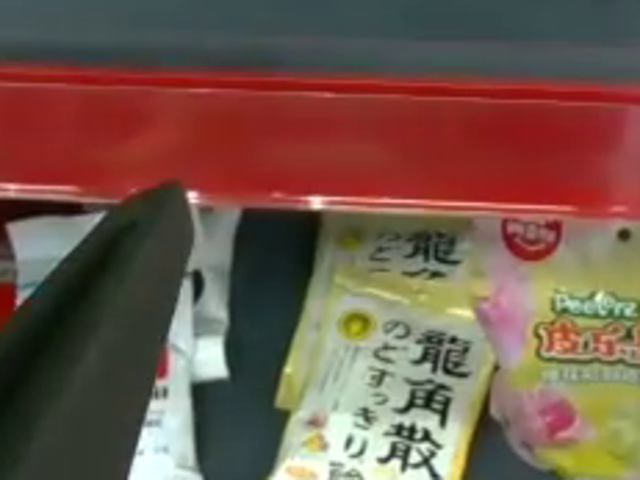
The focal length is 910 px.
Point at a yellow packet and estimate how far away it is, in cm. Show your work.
Pixel: (378, 434)
Edges: (302, 397), (472, 439)
Size in the image = √((472 − 302)² + (439 − 397)²) = 175 px
True size ≈ 11.9 cm
Distance from the camera = focal length × true size ÷ size in the image = 910 × 11.9 ÷ 175 = 61.9 cm
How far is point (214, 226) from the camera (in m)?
0.715
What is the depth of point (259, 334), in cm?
68.0
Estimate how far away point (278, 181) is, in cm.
26.6
